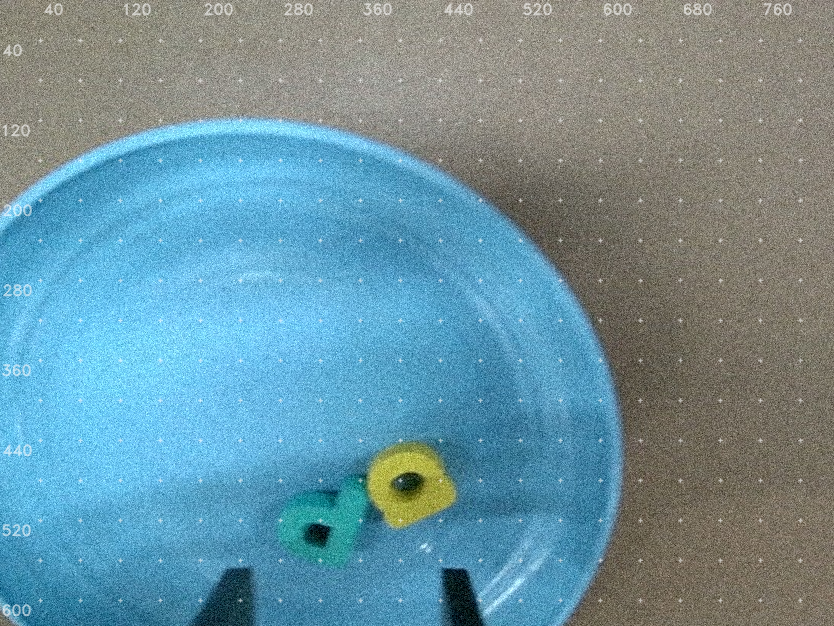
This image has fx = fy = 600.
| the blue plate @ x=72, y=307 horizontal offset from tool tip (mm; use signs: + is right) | -79 |
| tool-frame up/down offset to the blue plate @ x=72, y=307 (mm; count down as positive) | -81 |
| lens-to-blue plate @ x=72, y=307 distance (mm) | 170 |
